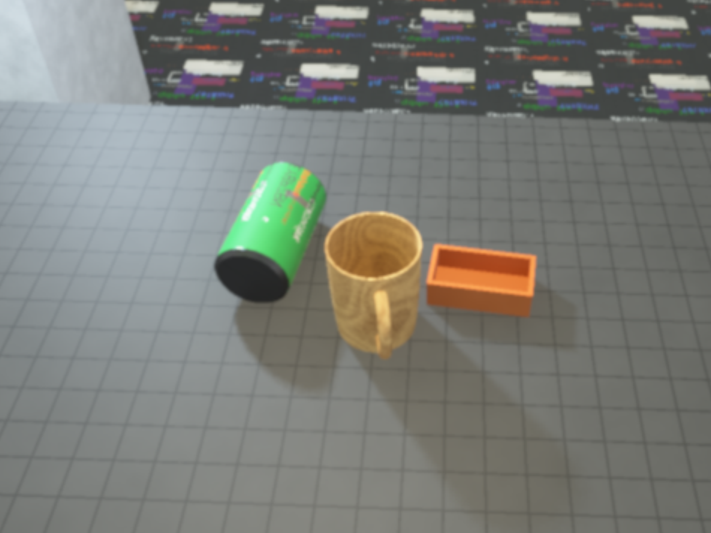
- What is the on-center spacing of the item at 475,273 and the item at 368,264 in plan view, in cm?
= 9.8
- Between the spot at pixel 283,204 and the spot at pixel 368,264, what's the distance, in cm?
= 9.2
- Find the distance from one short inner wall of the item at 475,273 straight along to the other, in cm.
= 8.3
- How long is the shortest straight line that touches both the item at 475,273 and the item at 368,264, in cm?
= 1.1
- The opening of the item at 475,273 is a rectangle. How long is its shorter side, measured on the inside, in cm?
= 4.0
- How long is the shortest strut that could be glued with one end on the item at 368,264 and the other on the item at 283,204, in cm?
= 3.9
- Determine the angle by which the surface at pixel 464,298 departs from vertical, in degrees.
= 0
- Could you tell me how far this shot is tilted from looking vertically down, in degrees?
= 44
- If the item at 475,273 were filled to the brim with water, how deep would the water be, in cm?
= 2.4
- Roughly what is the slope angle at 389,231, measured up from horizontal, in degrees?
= 90
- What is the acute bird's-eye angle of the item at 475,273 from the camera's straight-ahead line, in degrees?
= 75
